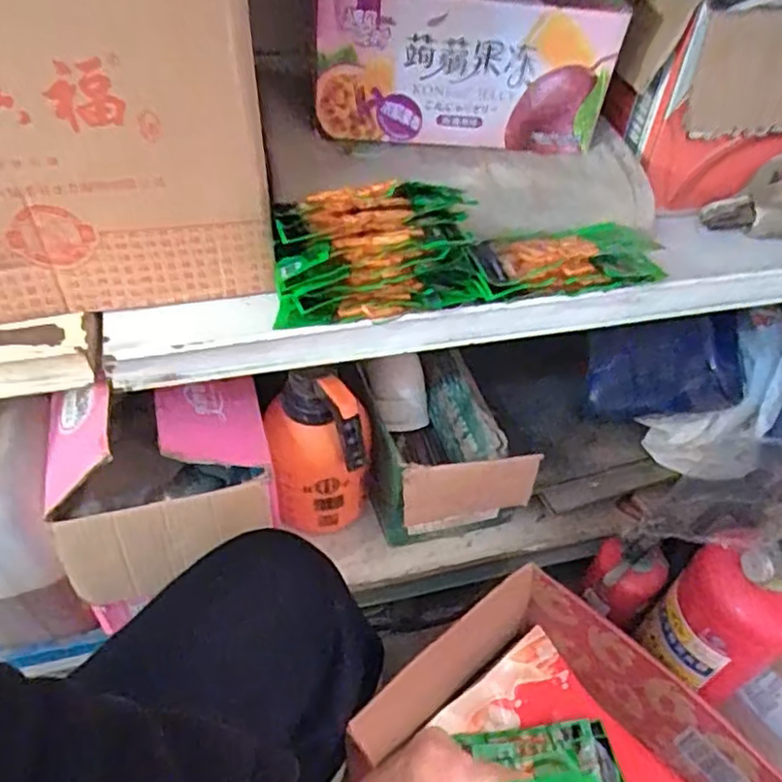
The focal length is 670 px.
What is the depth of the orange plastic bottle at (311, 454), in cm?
79.7
